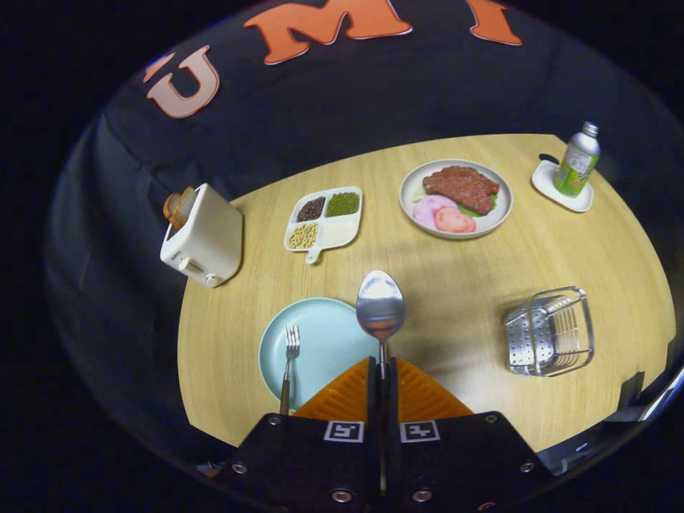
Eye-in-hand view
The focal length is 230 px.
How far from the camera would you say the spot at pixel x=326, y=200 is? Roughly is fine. About 48 cm.
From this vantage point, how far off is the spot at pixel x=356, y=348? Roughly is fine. About 29 cm.
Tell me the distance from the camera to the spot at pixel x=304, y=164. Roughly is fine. Looks like 73 cm.
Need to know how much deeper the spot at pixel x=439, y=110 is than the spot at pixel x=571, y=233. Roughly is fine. Approximately 23 cm.
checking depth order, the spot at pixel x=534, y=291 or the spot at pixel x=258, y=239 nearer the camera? Should be the spot at pixel x=534, y=291.
